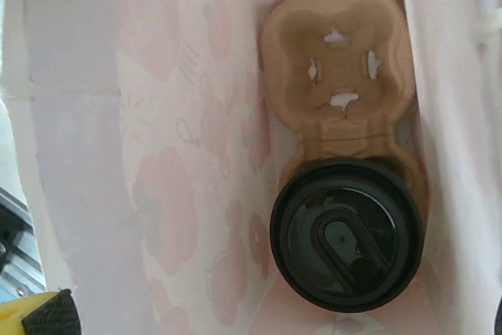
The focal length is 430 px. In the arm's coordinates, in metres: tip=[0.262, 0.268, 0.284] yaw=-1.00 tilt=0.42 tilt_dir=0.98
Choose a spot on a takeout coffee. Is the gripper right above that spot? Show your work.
Takeout coffee: at (347, 233)
Where the gripper would land: (332, 193)
Error right in the picture ≈ 0.008 m
Error up in the picture ≈ -0.022 m
Picture right, in the arm's axes = (cos(yaw), sin(yaw)) = (cos(-1.00), sin(-1.00)) = (0.540, -0.841)
Picture up, in the arm's axes = (-sin(yaw), cos(yaw)) = (0.841, 0.540)
Move = error right · picture right + error up · picture up = 0.008 · (0.540, -0.841) + (-0.022) · (0.841, 0.540) = (-0.014, -0.019) m
New position = tip + move = (0.262, 0.268) + (-0.014, -0.019) = (0.248, 0.249) m
Length of the move = √((-0.014)² + (-0.019)²) = 0.024 m
Lined up (within 0.02 m)? 0.024 ≥ 0.02, so no
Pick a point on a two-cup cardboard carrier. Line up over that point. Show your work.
Two-cup cardboard carrier: at (337, 71)
Where the gripper would land: (332, 193)
Error right in the picture ≈ -0.003 m
Error up in the picture ≈ 0.079 m
Picture right, in the arm's axes = (cos(yaw), sin(yaw)) = (cos(-1.00), sin(-1.00)) = (0.540, -0.841)
Picture up, in the arm's axes = (-sin(yaw), cos(yaw)) = (0.841, 0.540)
Move = error right · picture right + error up · picture up = -0.003 · (0.540, -0.841) + 0.079 · (0.841, 0.540) = (0.065, 0.045) m
New position = tip + move = (0.262, 0.268) + (0.065, 0.045) = (0.327, 0.313) m
Length of the move = √(0.065² + 0.045²) = 0.079 m
Lined up before the move (within 0.02 m)? 0.079 ≥ 0.02, so no
